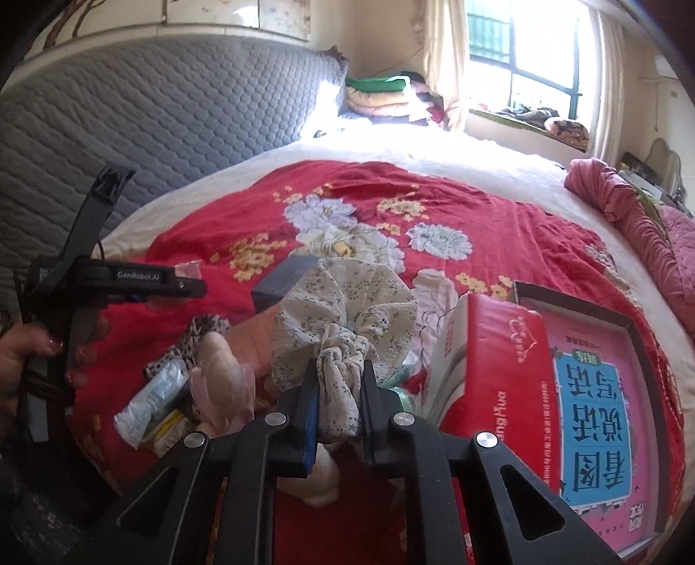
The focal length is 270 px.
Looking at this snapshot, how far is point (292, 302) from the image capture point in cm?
13.7

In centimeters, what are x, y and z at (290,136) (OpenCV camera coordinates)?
(-23.7, -74.0, 105.8)

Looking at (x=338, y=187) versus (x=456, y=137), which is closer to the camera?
(x=338, y=187)

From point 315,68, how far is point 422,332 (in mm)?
1591

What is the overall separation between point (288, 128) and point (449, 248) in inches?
40.86

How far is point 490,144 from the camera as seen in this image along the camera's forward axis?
4.015 feet

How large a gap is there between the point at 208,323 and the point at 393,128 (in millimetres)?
1530

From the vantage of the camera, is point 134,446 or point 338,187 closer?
point 134,446

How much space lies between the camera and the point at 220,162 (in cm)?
74.3

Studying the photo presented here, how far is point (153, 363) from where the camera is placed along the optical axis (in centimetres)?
19.7

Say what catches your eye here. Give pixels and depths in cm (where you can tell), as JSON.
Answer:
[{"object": "wrapped tissue packet", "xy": [152, 400], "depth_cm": 14.1}, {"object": "floral scrunchie", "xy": [348, 304], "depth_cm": 14.3}, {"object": "pale plush toy", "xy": [222, 370], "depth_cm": 13.1}, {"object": "red box", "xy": [491, 361], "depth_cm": 12.5}, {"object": "pink picture book", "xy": [595, 400]}]

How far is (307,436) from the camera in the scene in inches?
2.90

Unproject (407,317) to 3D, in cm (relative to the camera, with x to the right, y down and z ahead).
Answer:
(3.6, 1.1, 14.6)

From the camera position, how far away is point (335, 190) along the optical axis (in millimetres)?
529

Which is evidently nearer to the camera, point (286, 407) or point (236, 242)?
point (286, 407)

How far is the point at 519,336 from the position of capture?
13.8cm

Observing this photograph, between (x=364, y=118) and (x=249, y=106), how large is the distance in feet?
2.83

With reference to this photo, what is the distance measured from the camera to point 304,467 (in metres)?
0.07
